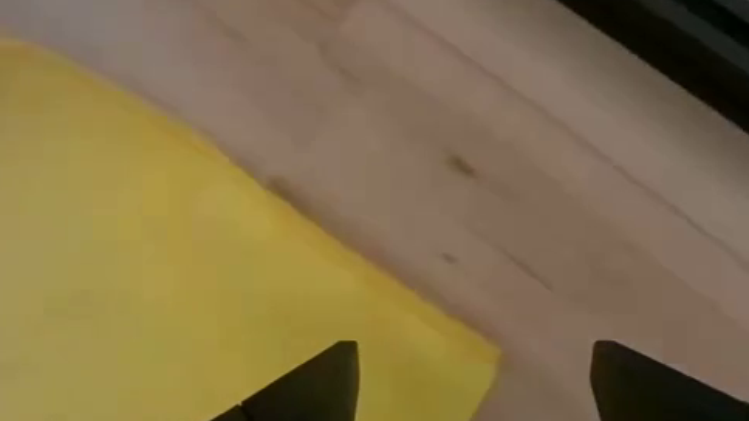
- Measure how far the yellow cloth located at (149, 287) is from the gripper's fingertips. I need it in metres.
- The yellow cloth located at (149, 287) is 0.120 m away.
